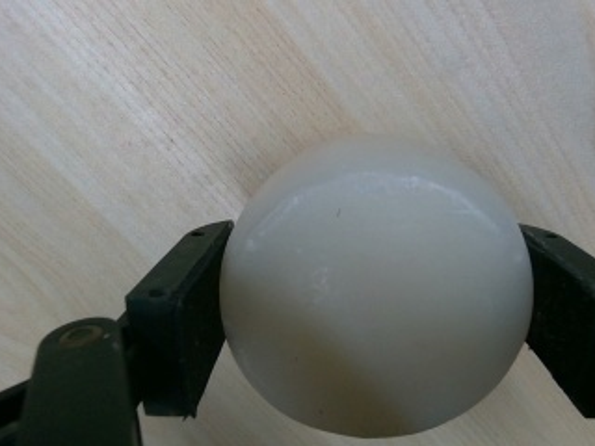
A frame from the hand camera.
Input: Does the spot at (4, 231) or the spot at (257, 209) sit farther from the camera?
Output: spot at (4, 231)
